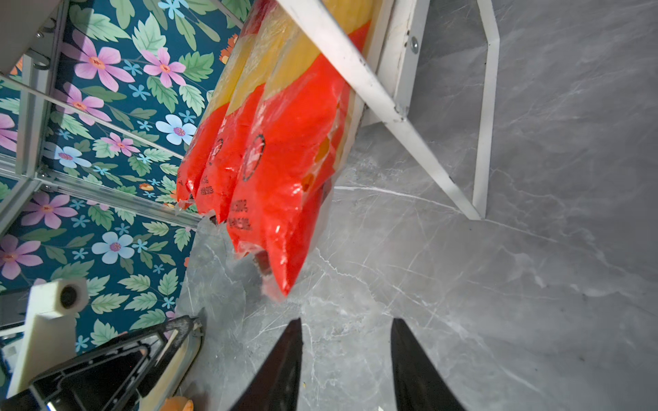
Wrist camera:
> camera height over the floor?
23.0 cm
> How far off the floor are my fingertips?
14.9 cm
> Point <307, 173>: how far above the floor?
18.2 cm
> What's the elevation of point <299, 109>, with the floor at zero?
18.8 cm
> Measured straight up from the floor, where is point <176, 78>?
22.7 cm
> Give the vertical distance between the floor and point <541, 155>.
0.0 cm
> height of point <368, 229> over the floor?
0.0 cm
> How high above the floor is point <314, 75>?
18.9 cm
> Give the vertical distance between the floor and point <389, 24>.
16.3 cm
